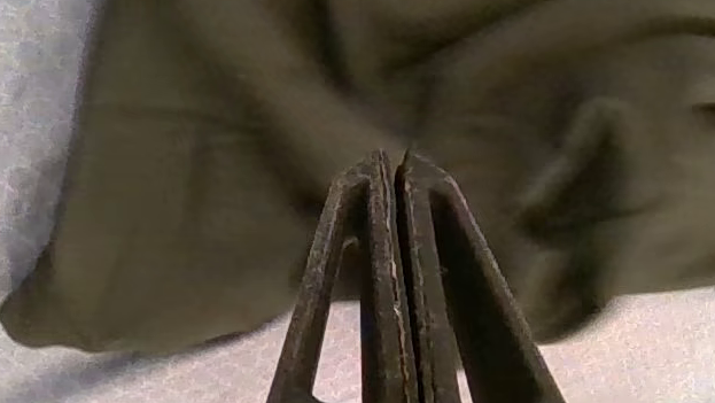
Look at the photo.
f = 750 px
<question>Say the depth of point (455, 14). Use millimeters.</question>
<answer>249mm</answer>
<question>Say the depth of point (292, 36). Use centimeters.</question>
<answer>22.1cm</answer>
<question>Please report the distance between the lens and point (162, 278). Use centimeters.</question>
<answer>22.4cm</answer>
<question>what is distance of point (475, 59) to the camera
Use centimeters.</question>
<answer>25.2cm</answer>
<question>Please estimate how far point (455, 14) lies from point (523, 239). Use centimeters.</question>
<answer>9.4cm</answer>
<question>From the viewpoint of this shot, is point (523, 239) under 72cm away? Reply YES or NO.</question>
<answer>YES</answer>
